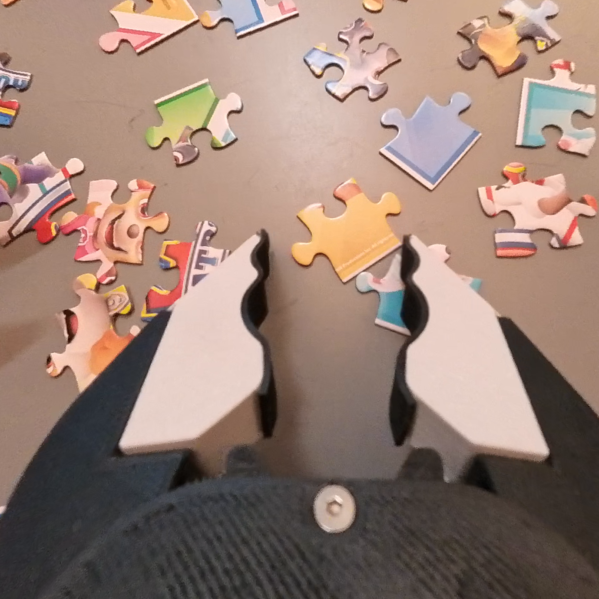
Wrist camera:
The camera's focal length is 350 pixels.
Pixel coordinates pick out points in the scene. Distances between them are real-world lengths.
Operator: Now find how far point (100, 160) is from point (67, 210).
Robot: It comes to 2.9 centimetres.
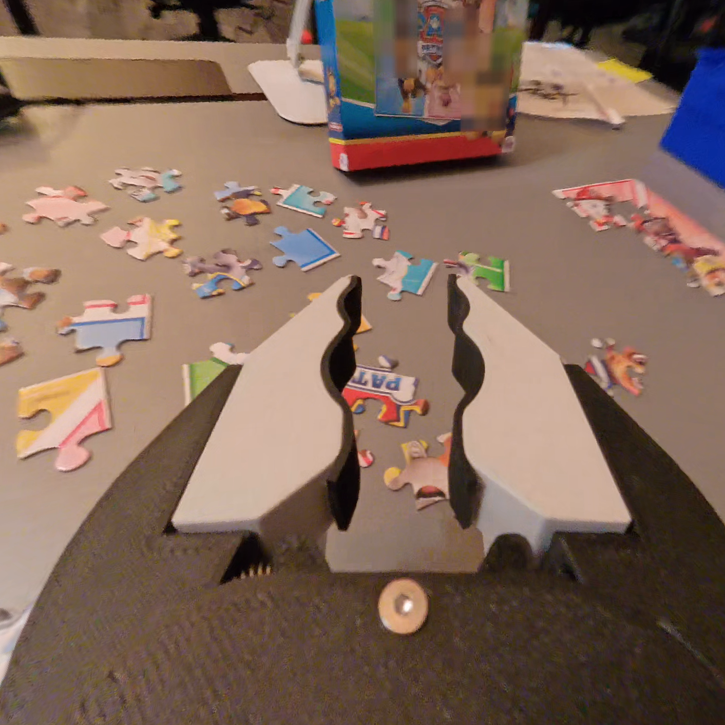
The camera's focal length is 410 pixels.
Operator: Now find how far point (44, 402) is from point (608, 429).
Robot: It comes to 24.3 centimetres.
